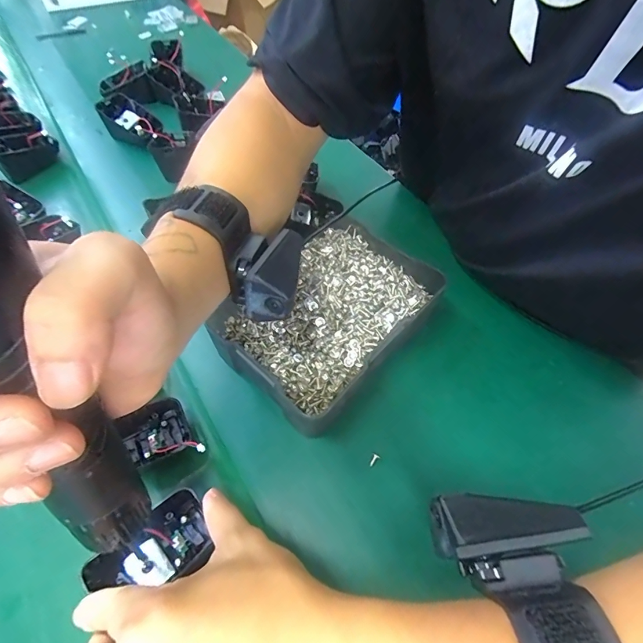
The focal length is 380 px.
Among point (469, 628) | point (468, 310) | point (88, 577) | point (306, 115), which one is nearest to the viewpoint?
point (469, 628)

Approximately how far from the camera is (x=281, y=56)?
0.257 metres

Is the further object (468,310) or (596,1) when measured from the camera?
(468,310)

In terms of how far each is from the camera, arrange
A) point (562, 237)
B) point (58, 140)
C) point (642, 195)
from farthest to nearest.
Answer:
point (58, 140) → point (562, 237) → point (642, 195)

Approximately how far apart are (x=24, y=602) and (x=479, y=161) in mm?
404

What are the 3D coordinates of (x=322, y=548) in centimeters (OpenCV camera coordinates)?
(0.1, 14.3, 24.1)

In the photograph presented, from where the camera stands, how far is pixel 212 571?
0.562 ft

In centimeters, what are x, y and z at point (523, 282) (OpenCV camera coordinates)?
(15.9, -3.1, 30.1)

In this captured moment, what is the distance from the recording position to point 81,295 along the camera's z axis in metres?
0.110

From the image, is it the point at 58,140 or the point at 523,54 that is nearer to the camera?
the point at 523,54

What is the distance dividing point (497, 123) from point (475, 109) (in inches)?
0.72

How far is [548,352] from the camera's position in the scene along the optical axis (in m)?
0.315

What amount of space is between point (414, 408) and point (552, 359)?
12.6 centimetres

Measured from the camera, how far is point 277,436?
0.286 metres

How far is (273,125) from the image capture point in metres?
0.276

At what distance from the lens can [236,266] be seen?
23.0 cm

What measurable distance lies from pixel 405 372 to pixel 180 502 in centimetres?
18.4

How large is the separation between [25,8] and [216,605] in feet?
3.201

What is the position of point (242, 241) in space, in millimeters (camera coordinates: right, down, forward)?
(-49, -50, 238)

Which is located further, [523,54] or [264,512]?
[264,512]

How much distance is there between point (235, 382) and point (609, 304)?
270 millimetres

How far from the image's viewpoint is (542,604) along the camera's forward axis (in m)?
0.151

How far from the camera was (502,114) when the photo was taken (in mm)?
223
